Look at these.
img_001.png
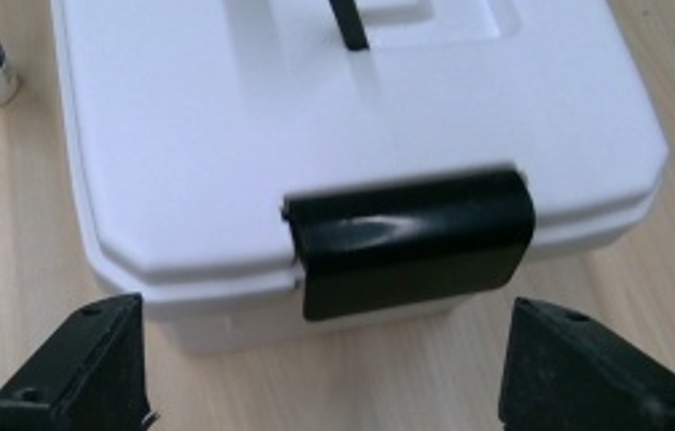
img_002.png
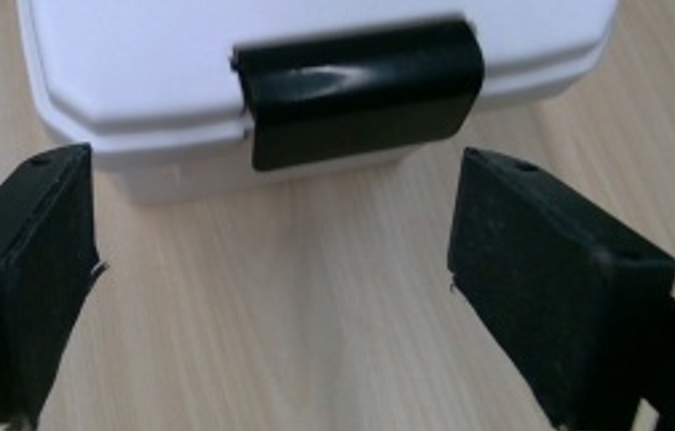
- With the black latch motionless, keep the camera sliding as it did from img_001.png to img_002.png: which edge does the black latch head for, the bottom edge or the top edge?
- The top edge
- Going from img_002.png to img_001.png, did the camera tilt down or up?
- Up
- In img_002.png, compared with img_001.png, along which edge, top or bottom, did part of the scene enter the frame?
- Bottom
